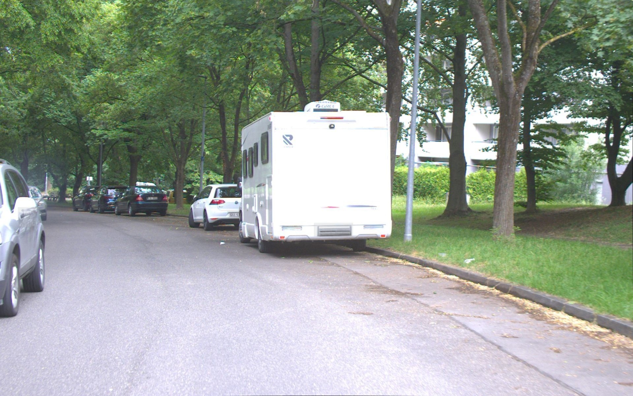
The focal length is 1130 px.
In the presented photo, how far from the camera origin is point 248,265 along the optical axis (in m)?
19.7

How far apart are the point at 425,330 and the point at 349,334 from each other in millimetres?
836

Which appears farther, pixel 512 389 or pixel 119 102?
pixel 119 102

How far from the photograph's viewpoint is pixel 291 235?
831 inches

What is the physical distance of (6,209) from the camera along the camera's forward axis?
1411cm

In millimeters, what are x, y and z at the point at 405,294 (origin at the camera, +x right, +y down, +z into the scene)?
(1203, 1327, 15005)

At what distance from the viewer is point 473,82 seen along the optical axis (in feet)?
145

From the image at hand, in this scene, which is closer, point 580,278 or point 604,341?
point 604,341

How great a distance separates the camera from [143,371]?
9.09 meters

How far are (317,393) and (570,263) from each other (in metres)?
9.96

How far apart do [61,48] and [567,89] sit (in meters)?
19.6

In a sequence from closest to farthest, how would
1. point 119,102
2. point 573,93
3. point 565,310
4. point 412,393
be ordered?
point 412,393 → point 565,310 → point 573,93 → point 119,102

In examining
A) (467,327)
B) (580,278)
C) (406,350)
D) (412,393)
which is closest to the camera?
(412,393)

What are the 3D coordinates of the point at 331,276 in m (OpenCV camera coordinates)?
(0.26, 1.29, 17.70)

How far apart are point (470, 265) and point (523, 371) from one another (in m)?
8.65

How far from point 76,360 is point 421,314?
4619mm

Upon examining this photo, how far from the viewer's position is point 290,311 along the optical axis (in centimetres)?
1317

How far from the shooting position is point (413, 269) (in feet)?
62.0

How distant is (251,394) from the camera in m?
8.09

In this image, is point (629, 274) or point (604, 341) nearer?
point (604, 341)

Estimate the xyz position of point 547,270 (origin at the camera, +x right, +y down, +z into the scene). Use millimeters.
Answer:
(3336, 1086, 16206)

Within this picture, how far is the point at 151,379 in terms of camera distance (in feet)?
28.2

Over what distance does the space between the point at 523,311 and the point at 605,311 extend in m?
1.34
